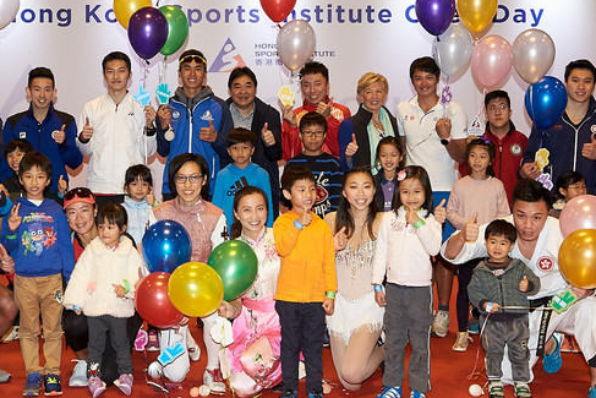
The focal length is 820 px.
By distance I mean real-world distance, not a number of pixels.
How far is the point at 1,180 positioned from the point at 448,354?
296 centimetres

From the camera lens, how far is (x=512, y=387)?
4401mm

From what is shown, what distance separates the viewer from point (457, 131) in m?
5.44

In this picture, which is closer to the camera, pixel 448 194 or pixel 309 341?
pixel 309 341

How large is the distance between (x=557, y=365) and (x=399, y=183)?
1.43 meters

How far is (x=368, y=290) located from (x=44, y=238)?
1.71 meters

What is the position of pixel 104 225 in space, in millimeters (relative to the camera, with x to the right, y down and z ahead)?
(-996, 139, 4192)

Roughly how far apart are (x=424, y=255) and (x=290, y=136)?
4.97ft

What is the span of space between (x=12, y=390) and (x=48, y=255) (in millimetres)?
721

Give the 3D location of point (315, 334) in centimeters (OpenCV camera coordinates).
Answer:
(8, 67, 408)

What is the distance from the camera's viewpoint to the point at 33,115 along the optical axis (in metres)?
5.35

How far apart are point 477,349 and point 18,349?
2.76 metres

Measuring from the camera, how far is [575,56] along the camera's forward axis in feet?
24.3

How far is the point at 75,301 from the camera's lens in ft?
13.6

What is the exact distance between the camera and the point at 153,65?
7.10m

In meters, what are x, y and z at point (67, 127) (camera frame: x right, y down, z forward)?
(-1.52, -0.47, 5.35)

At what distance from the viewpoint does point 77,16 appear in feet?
23.2

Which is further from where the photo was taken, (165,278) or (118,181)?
(118,181)

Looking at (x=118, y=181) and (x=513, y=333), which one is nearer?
(x=513, y=333)

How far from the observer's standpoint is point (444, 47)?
590 centimetres

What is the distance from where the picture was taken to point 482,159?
4.94m
